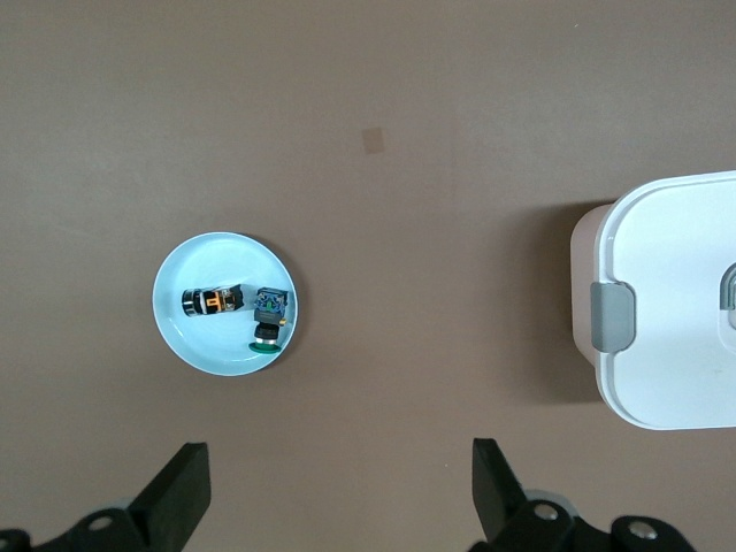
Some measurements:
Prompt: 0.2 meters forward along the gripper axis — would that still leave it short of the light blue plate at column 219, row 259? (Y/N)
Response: Y

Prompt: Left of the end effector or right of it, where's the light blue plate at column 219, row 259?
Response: Left

